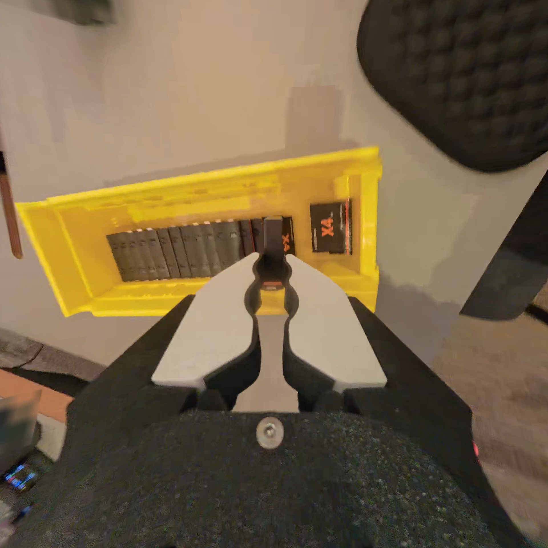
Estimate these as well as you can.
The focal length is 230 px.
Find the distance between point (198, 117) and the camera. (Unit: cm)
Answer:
23.7 centimeters
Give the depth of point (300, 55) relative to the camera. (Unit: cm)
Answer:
20.4 centimeters
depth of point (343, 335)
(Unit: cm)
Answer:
7.7 centimeters
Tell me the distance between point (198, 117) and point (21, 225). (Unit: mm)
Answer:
308 millimeters
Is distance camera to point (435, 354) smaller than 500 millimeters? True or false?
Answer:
true
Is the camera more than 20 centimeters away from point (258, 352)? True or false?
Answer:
false
